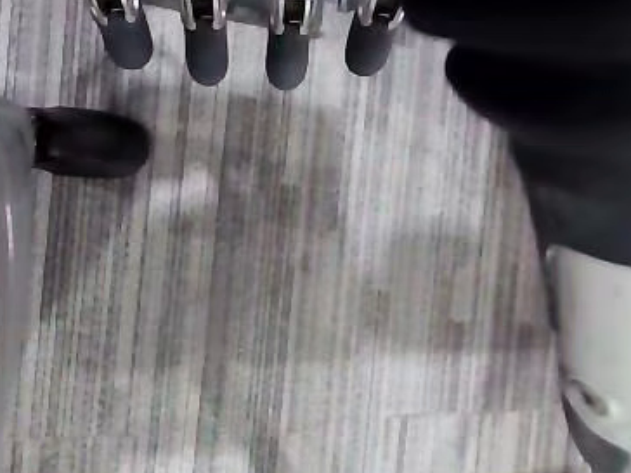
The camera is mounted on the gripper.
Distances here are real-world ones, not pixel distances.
### Compute the norm of the vector from point [160, 75] to point [439, 101].
33.6 cm

### How far does point [80, 167] sit from point [413, 414]?
approx 49.8 cm

### What depth would a depth sensor at the camera report for point [120, 139]?
Approximately 49.6 cm.

### camera to point [160, 75] distance pls
Roughly 53.2 cm from the viewpoint.

### Which has the larger depth value, point [125, 269] or point [439, 101]?
That would be point [439, 101].

### Less than 100 cm from the camera: is that where point [413, 414] is?
yes

### For this image, determine the depth of point [80, 167].
It's about 48.5 cm away.

